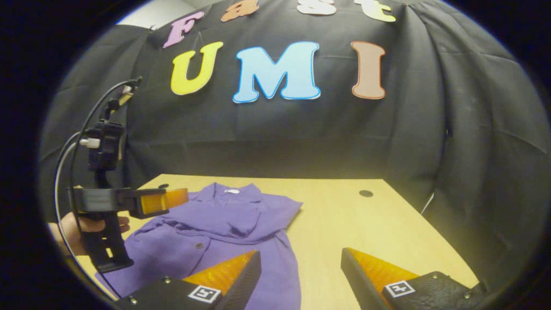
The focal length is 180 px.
Looking at the table at pixel (383, 228) and the spot at (307, 173), what sits nearer the lens is the table at pixel (383, 228).
The estimated depth of the garment at pixel (221, 228) from the camera is 336 millimetres.
The camera is separated from the spot at (226, 214) by 387 millimetres.
The real-world distance between the table at pixel (383, 228) and the garment at pixel (221, 228) is approximately 378 millimetres.
Looking through the camera, the spot at (270, 105) is about 652 millimetres away.
